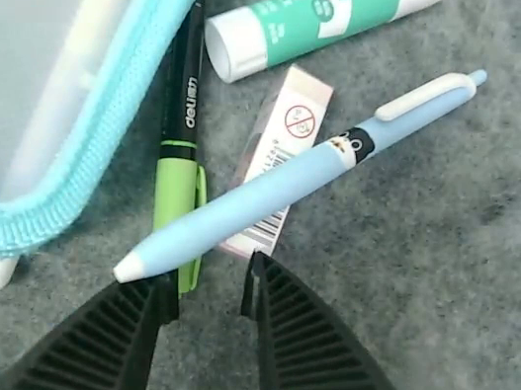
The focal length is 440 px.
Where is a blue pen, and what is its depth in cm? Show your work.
Pixel: (284, 192)
Edges: (291, 158), (310, 193)
Size in the image = sqrt((310 - 291)^2 + (193 - 158)^2) = 40 px
True size: about 1.1 cm
Depth = focal length * true size / size in the image = 440 * 1.1 / 40 = 12.1 cm
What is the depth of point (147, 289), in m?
0.112
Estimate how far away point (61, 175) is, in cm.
11.0
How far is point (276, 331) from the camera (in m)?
0.097
